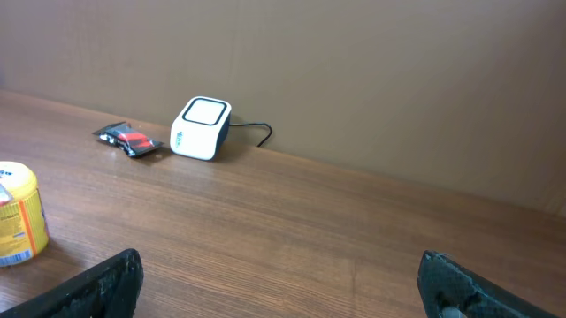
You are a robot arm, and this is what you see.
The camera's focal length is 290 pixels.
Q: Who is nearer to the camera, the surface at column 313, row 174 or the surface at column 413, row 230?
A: The surface at column 413, row 230.
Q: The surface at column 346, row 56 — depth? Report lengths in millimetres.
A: 563 mm.
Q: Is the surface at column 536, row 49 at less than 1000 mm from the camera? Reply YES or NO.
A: YES.
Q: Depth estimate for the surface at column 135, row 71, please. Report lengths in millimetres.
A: 643 mm.
